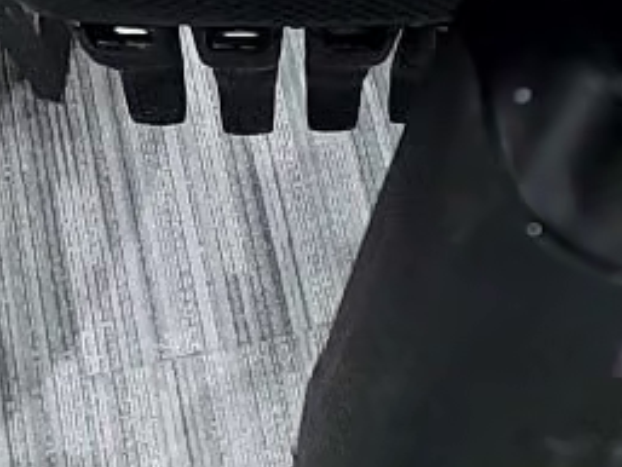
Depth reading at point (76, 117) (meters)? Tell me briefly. 0.655 m, roughly.
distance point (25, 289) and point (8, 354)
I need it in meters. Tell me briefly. Close to 0.054 m.
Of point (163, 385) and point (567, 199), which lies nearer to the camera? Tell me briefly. It's point (567, 199).
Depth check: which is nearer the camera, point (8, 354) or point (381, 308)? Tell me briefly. Should be point (381, 308).
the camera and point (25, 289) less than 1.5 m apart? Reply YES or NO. YES
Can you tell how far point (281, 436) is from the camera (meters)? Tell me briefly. Somewhere near 0.613 m.
